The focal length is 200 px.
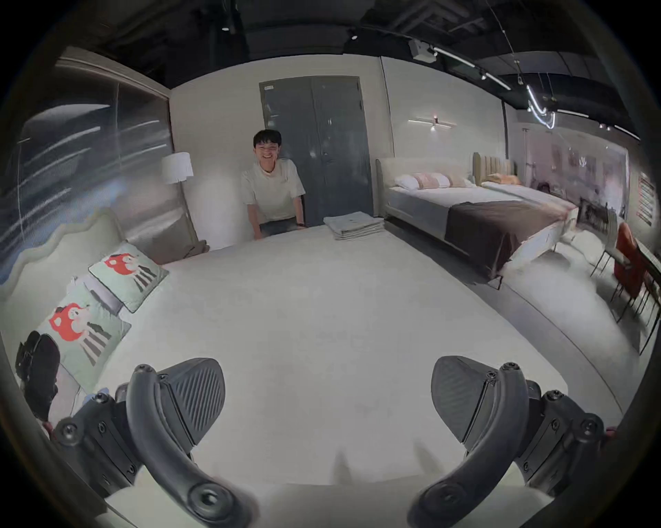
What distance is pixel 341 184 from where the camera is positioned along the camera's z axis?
2.73 metres

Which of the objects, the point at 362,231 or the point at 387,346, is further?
the point at 362,231

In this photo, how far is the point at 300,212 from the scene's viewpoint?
1413 millimetres

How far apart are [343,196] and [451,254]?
1.76 meters

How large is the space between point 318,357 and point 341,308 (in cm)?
18.1

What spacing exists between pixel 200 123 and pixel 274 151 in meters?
1.92

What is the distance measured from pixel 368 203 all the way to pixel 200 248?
2.45 meters

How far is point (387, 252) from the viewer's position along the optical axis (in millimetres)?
861

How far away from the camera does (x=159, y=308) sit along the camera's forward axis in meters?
0.67

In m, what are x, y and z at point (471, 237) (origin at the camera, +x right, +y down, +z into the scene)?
(1.170, -0.228, 1.346)

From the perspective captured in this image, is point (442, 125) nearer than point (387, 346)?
No

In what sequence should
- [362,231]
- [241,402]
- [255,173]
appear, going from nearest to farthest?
[241,402], [362,231], [255,173]

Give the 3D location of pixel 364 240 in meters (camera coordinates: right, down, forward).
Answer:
(0.180, -0.132, 1.014)

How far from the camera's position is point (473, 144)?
279.4cm

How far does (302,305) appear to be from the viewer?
0.61 meters

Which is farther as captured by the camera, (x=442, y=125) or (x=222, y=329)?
(x=442, y=125)

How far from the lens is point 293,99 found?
200.3 centimetres

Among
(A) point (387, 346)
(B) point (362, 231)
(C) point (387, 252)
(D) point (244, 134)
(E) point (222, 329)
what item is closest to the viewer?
(A) point (387, 346)

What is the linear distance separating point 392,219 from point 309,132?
1736mm

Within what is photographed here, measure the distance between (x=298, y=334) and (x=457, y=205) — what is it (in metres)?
1.78

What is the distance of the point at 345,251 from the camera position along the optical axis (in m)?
0.92

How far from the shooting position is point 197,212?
7.495 feet

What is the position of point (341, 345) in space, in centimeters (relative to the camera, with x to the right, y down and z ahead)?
(2.8, 20.1, 45.9)
